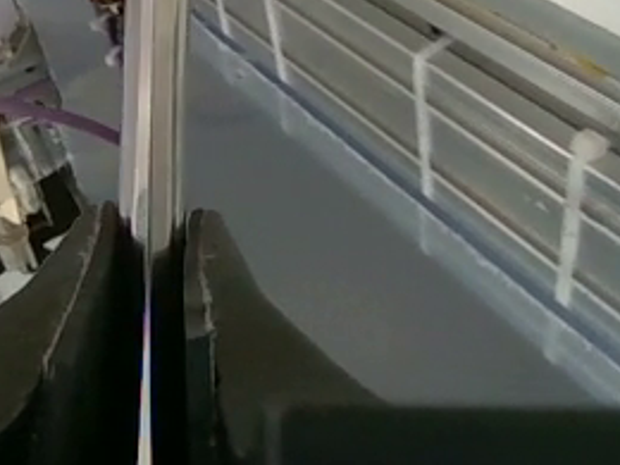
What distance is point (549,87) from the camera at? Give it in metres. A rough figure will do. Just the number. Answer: 0.28
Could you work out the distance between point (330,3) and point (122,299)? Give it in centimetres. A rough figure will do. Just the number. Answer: 26
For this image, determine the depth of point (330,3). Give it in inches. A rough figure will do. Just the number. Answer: 14
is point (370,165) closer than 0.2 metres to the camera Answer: nope
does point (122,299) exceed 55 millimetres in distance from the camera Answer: yep
